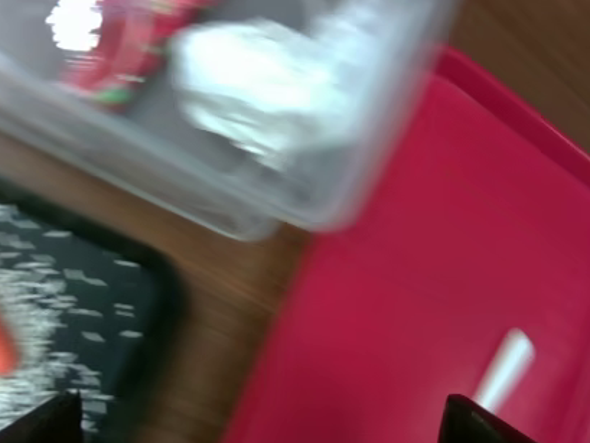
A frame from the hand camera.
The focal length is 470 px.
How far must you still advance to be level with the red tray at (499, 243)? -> 250 mm.
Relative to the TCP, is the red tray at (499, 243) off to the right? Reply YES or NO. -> YES
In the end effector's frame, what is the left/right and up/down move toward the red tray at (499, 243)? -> Right: 179 mm, down: 77 mm.
